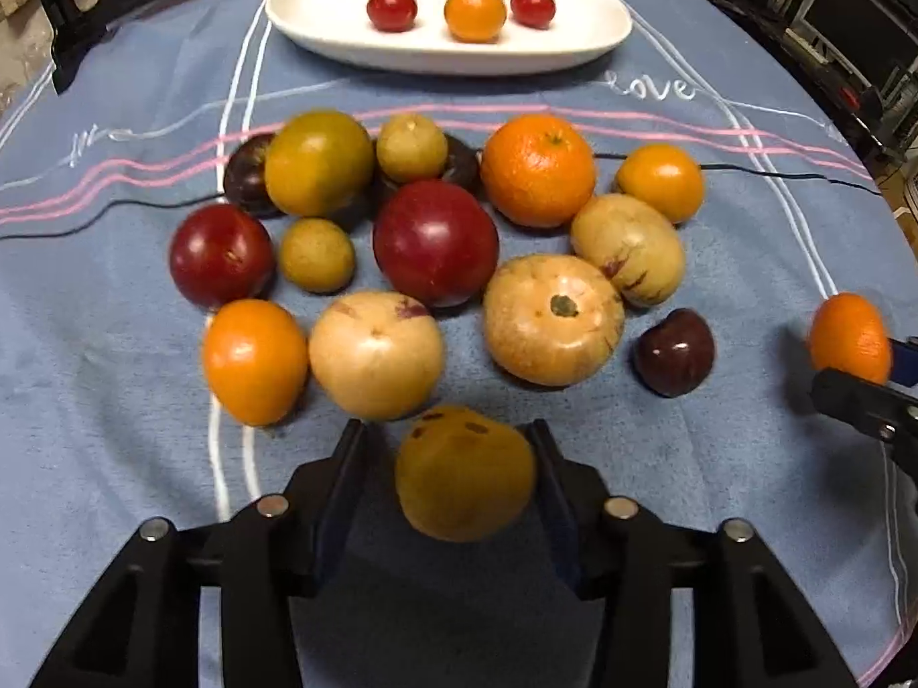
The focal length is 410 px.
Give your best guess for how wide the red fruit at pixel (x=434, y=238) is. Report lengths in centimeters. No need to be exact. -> 4 cm
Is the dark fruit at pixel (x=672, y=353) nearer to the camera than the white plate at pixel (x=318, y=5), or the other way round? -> the dark fruit
